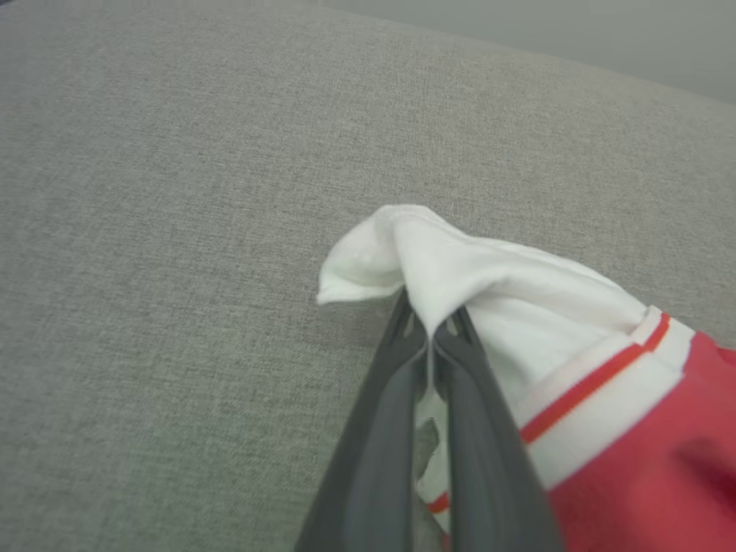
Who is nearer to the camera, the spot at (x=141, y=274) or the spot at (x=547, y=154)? spot at (x=141, y=274)
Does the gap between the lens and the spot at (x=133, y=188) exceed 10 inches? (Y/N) N.
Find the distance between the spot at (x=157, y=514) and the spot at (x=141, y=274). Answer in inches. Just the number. 3.1
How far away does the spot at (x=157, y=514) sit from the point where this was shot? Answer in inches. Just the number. 4.3
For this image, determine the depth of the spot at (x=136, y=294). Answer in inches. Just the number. 5.6
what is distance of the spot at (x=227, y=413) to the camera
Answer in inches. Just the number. 4.8
